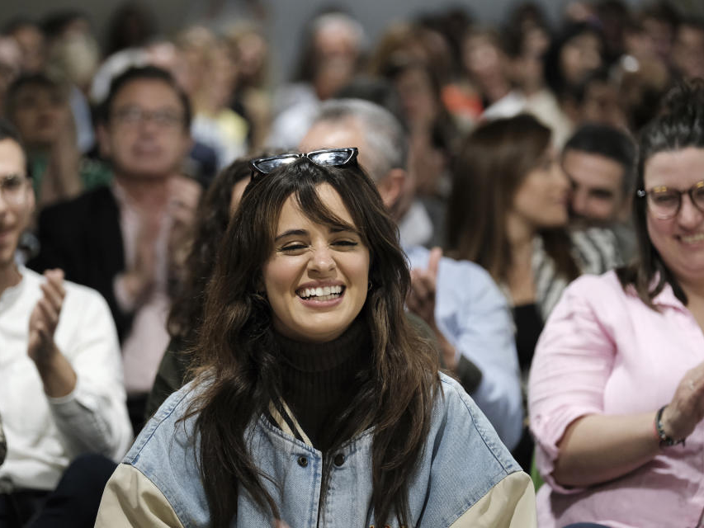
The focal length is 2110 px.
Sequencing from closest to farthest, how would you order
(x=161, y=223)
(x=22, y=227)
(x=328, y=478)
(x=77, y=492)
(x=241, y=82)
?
(x=328, y=478) → (x=77, y=492) → (x=22, y=227) → (x=161, y=223) → (x=241, y=82)

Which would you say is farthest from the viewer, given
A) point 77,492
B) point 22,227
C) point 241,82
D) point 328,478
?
point 241,82

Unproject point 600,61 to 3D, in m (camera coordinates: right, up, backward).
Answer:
(1.54, 1.25, -13.09)

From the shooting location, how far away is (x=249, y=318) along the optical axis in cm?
380

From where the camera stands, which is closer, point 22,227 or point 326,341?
point 326,341

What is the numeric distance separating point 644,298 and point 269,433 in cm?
120

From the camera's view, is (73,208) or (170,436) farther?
(73,208)

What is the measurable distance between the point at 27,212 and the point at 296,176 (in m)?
1.80

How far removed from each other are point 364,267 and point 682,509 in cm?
98

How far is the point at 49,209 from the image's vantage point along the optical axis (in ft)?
22.6

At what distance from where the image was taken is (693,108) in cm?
460

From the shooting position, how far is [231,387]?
3655 mm

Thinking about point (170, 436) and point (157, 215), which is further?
point (157, 215)

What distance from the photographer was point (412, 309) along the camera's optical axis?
4888 millimetres

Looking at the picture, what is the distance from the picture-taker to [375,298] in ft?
12.5

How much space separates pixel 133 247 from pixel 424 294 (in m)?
2.17

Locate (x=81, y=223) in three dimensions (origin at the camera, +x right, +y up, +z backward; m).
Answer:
(-0.87, 0.13, -6.77)

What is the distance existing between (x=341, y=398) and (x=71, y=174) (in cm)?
478

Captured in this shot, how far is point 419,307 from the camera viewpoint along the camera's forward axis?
4841mm

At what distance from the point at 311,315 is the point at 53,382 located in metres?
1.30

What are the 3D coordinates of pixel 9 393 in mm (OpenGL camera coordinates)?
(-823, -311, -5076)

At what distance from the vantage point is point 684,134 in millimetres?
4529

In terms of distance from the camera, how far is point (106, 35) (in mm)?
15072
